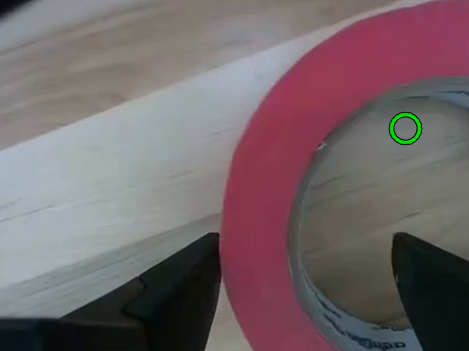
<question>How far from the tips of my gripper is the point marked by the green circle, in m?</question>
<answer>The fingertips are 0.049 m from the point marked by the green circle.</answer>
